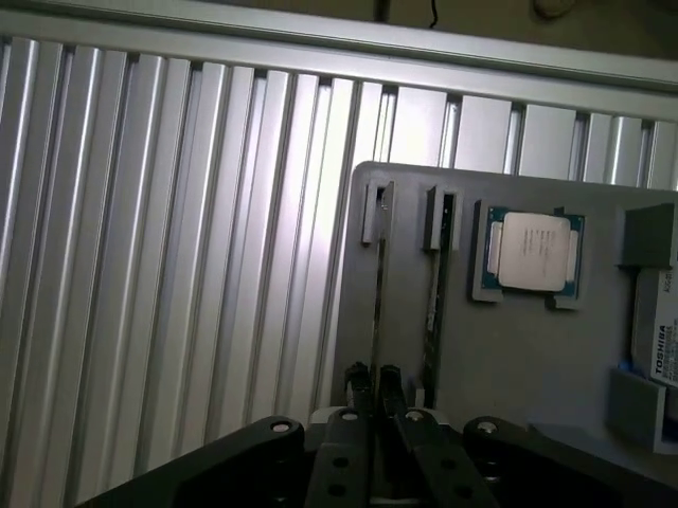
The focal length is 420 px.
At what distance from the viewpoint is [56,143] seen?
255mm

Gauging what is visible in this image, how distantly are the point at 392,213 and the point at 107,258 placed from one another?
17.4 cm

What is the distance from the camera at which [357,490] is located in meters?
0.075

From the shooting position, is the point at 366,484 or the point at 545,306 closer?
the point at 366,484

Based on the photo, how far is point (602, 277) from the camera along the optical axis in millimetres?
242

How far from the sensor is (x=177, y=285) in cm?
25.2

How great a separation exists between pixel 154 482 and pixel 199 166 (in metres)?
0.208

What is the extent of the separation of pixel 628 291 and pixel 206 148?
265 millimetres

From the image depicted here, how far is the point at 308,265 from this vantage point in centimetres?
25.3

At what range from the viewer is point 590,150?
0.826 feet

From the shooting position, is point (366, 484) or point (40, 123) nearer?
point (366, 484)

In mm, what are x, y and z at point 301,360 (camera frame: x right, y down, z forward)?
(-22, 61, 251)

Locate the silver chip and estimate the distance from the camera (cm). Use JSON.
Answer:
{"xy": [535, 251], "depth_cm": 22.9}

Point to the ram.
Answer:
[378,285]

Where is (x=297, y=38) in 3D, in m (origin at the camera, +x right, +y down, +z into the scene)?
(-0.025, -0.136, 0.256)

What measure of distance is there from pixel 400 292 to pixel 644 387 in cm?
13.4

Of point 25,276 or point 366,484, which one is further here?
point 25,276

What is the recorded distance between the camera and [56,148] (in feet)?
0.835

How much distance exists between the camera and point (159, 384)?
0.819ft
